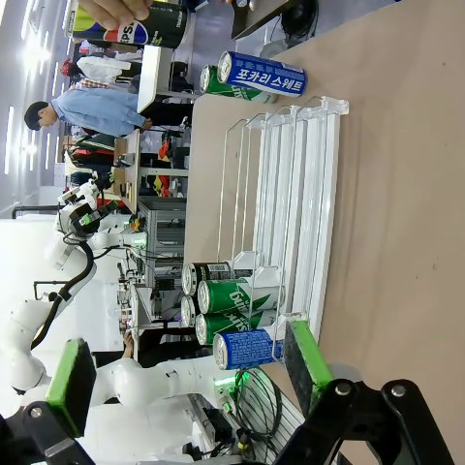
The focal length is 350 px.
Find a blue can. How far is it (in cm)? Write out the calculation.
Position in the image: (245, 349)
Endpoints: (213, 353), (273, 345)
Apparent size = sqrt((273 - 213)**2 + (353 - 345)**2) = 61 px
Actual size ~ 8.5 cm
Depth = focal length * actual size / apparent size = 350 * 8.5 / 61 = 48.8 cm
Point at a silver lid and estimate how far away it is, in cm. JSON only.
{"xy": [219, 348], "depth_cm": 47.6}
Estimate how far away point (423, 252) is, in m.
0.322
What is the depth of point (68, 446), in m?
0.085
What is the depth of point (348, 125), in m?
0.427
